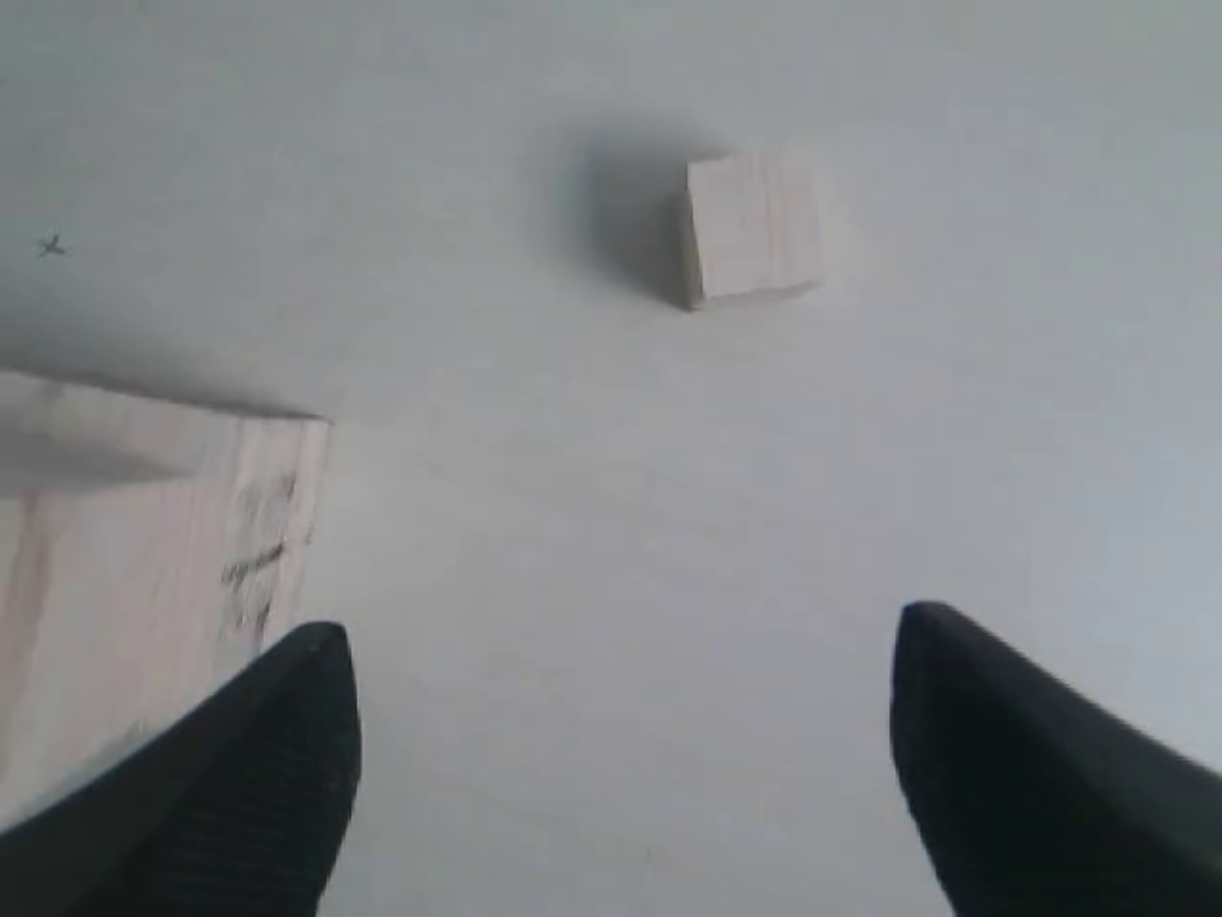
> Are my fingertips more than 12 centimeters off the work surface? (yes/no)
yes
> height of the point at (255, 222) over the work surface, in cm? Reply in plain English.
Measured up from the work surface, the point at (255, 222) is at 0.0 centimeters.
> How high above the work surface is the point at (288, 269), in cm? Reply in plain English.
Measured up from the work surface, the point at (288, 269) is at 0.0 centimeters.
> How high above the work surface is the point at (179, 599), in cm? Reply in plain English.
Relative to the work surface, the height of the point at (179, 599) is 8.0 centimeters.
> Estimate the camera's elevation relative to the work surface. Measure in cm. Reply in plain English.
The camera is 32.2 centimeters above the work surface.
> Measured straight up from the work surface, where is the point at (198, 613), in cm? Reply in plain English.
Measured up from the work surface, the point at (198, 613) is at 8.0 centimeters.
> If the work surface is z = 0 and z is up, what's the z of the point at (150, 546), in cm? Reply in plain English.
Relative to the work surface, the height of the point at (150, 546) is 10.0 centimeters.
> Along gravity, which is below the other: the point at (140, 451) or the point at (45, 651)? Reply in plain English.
The one that's lower is the point at (140, 451).
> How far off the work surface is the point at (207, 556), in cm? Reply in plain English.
Measured up from the work surface, the point at (207, 556) is at 8.0 centimeters.
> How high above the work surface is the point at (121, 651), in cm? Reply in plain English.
Measured up from the work surface, the point at (121, 651) is at 10.3 centimeters.
